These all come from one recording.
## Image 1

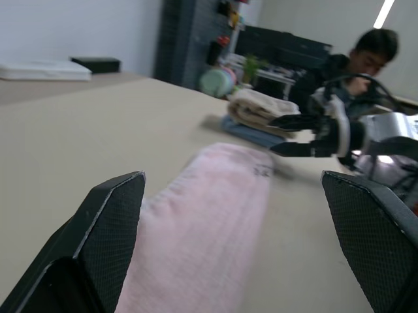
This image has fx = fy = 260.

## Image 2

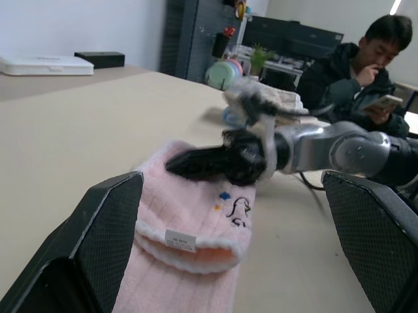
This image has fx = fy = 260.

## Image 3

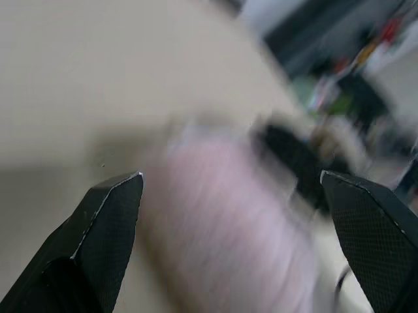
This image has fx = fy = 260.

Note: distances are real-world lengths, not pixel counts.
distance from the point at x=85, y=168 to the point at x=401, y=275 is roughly 137 mm
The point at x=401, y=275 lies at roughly 60 mm from the camera.
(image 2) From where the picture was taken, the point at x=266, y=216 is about 291 mm away.
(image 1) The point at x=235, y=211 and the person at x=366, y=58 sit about 1225 mm from each other.
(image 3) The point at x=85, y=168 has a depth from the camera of 136 mm.
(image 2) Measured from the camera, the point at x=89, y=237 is 62 mm away.
